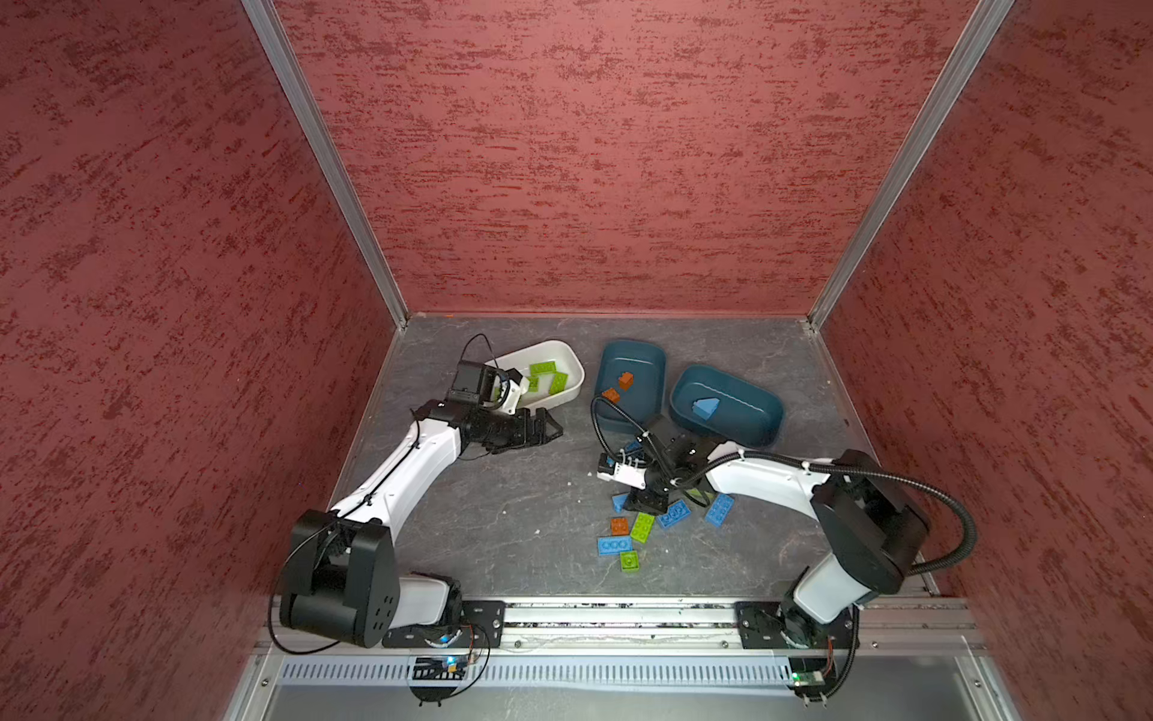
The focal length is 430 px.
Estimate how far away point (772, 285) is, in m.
1.205
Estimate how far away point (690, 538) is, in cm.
85.4
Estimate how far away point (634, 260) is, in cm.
113.3
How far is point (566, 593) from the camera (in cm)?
78.7
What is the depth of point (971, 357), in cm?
77.6
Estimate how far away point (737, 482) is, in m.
0.603
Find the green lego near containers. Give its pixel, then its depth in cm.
(540, 368), 112.4 cm
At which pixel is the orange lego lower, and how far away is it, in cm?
(620, 527), 85.0 cm
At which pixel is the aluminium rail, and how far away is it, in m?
(547, 627), 0.761 m
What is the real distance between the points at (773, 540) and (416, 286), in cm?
107.1
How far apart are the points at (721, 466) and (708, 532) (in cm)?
32.3
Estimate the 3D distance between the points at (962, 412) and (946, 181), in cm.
44.6
